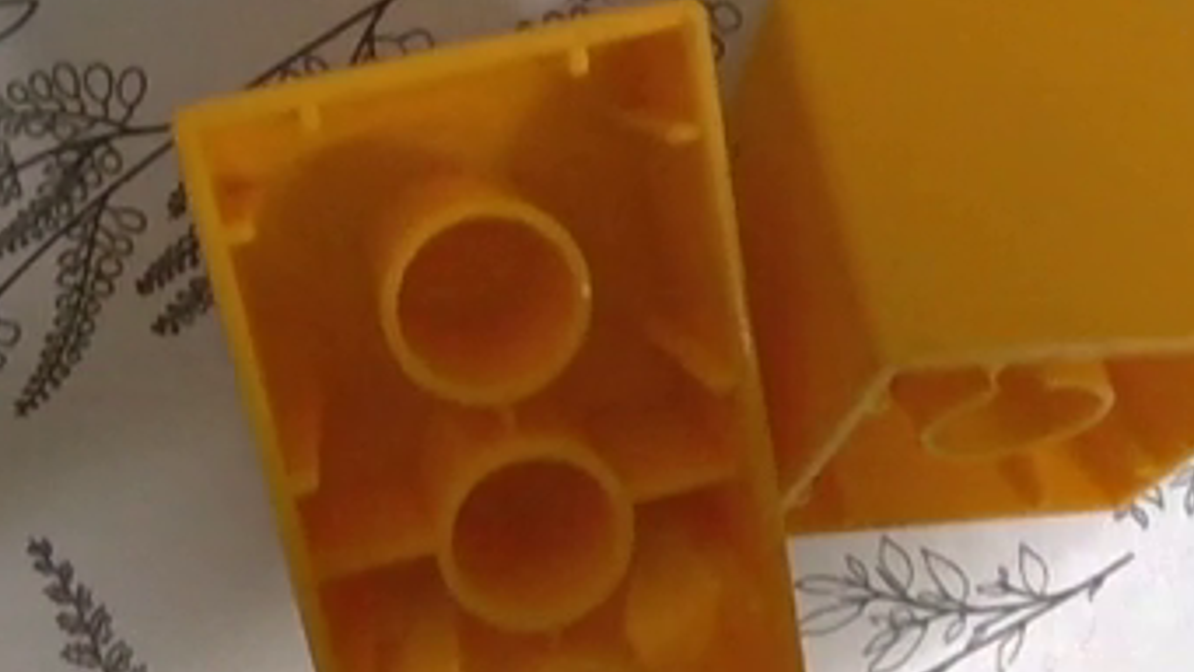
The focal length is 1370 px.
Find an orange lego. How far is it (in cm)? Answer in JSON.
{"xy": [470, 246], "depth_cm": 8.8}
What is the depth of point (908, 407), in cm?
9.3
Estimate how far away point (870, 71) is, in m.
0.085
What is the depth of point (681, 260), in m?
0.087
